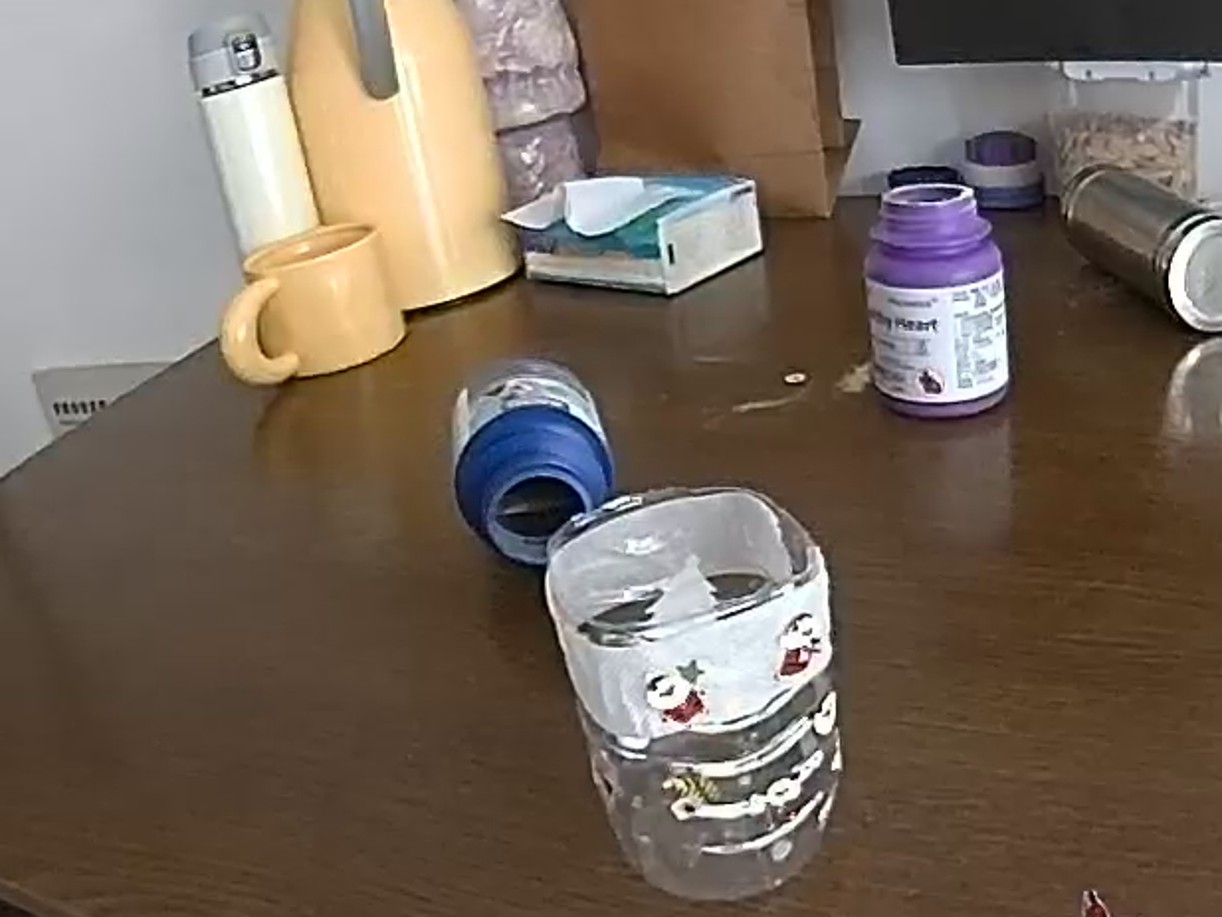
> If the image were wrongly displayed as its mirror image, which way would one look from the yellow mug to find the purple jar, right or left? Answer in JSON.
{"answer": "left"}
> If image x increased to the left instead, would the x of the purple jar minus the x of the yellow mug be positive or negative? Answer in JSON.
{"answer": "negative"}
